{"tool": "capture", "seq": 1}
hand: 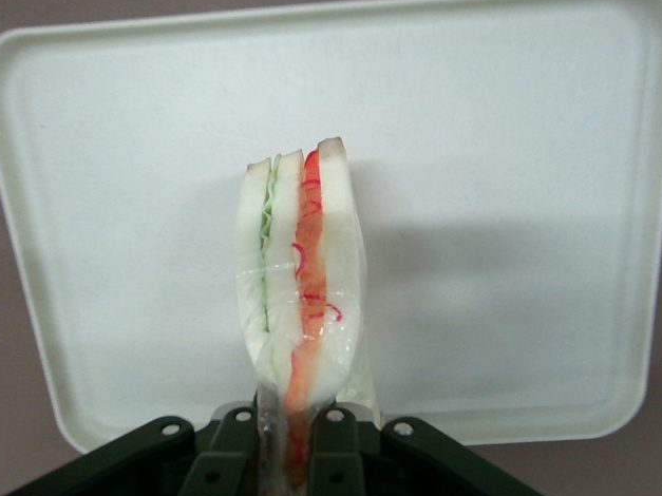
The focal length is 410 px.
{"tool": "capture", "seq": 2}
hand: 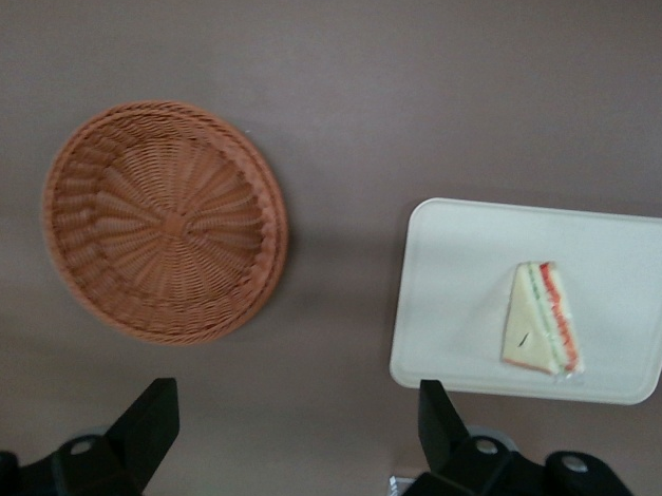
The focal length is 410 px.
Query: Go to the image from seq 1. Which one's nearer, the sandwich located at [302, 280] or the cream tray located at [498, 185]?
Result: It looks like the sandwich is nearer.
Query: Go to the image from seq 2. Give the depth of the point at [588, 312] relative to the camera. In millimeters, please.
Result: I'd estimate 555mm.
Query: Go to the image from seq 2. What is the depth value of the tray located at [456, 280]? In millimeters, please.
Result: Close to 547mm.
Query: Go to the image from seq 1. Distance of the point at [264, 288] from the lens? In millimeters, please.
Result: I'd estimate 144mm.
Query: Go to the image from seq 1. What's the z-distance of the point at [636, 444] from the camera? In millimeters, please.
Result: 275mm.
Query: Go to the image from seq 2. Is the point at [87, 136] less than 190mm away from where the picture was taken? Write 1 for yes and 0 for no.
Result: 0
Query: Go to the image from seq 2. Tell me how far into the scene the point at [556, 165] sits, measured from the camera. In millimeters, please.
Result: Roughly 516mm.
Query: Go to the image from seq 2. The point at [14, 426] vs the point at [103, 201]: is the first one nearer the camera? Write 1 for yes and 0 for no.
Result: 0
